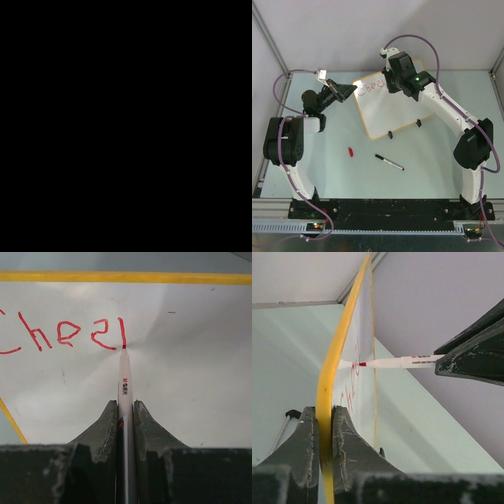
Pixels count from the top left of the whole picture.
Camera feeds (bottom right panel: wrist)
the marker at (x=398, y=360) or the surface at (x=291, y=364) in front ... the marker at (x=398, y=360)
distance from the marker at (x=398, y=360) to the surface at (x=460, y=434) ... 60.8 cm
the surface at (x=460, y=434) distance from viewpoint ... 81.8 cm
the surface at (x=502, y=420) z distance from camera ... 85.3 cm
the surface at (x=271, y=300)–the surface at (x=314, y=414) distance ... 58.9 cm
